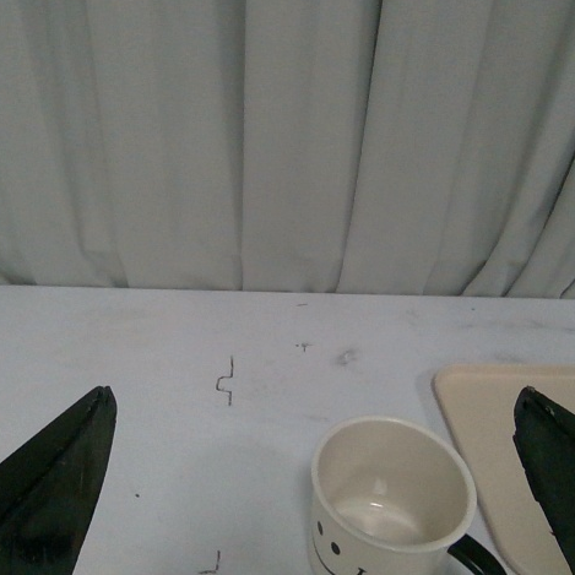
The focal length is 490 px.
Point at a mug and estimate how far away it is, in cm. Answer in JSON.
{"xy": [389, 503], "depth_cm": 36.5}
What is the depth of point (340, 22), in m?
0.432
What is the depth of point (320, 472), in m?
0.301
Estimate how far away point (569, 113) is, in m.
0.476
